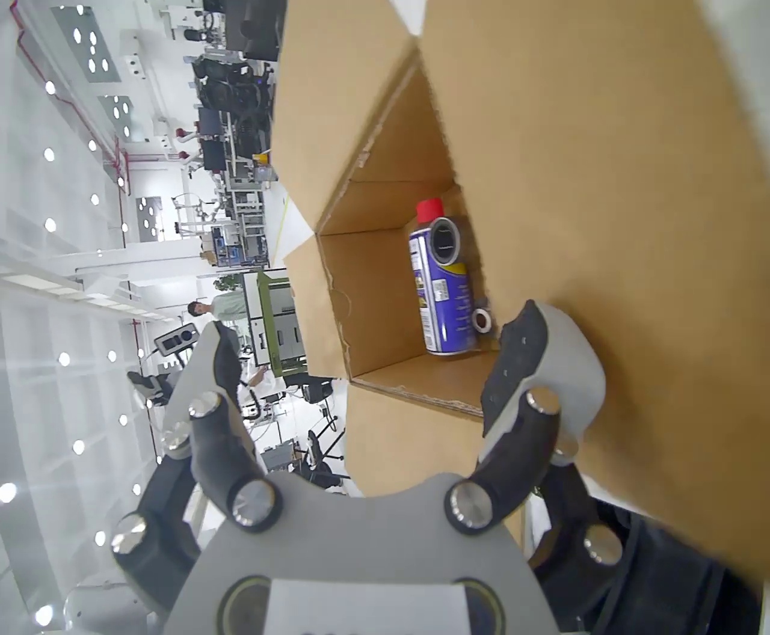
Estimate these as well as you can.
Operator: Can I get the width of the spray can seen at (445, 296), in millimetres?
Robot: 63 mm
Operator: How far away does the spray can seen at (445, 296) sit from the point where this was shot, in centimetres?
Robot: 34.5 cm
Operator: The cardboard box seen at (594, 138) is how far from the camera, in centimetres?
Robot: 9.5 cm
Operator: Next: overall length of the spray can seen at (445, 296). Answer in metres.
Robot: 0.193 m
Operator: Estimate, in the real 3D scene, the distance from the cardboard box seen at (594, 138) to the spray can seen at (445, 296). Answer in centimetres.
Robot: 25.4 cm
